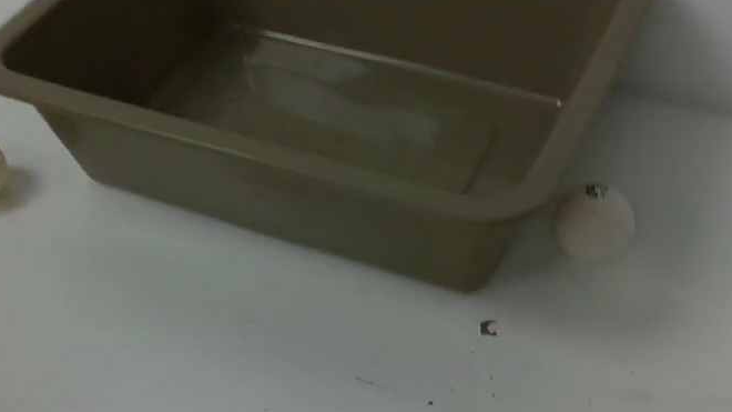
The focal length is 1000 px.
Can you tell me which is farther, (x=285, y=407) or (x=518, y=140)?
(x=518, y=140)

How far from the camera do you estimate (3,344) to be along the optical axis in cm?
50.9

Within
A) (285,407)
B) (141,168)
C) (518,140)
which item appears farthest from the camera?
(518,140)

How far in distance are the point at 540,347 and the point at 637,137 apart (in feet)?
0.574

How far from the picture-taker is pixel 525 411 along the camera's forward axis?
46.2 cm

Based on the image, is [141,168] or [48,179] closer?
[141,168]

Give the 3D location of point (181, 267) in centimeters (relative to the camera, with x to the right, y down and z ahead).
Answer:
(-10.0, 3.3, 54.1)

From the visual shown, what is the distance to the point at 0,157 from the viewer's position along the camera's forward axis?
57.3 centimetres

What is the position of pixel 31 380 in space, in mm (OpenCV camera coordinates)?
(-164, 85, 491)

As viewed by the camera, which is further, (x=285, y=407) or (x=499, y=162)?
(x=499, y=162)

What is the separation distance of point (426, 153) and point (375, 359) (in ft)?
0.497

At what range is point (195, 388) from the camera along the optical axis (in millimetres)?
482

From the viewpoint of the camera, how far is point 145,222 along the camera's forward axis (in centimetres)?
56.8

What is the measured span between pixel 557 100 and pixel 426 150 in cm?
9.1

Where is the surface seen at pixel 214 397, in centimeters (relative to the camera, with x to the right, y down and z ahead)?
(-7.2, 9.1, 47.8)

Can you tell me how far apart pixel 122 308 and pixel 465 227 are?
19.2 centimetres

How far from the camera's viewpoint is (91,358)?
19.65 inches

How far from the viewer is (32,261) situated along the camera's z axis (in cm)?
55.1

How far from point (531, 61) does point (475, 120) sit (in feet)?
0.165

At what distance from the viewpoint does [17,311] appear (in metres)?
0.525

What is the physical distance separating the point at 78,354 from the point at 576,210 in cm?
26.1

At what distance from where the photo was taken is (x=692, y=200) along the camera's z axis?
0.559 metres

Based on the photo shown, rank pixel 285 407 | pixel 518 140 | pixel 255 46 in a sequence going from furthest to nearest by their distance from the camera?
1. pixel 255 46
2. pixel 518 140
3. pixel 285 407
